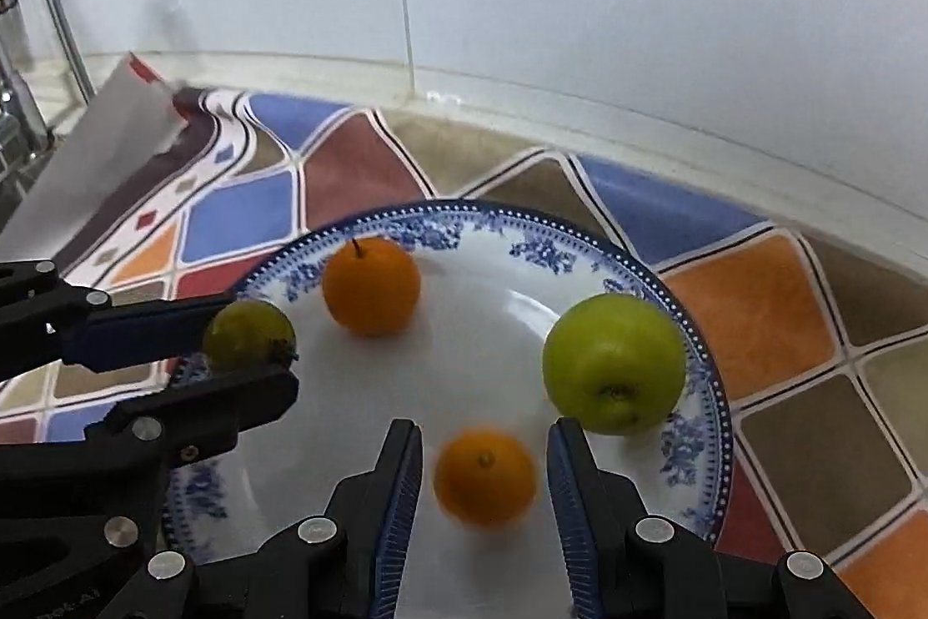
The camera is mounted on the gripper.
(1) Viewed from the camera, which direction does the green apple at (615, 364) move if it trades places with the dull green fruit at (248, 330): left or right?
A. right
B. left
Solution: B. left
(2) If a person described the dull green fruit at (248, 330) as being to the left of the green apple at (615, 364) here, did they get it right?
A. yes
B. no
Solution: A. yes
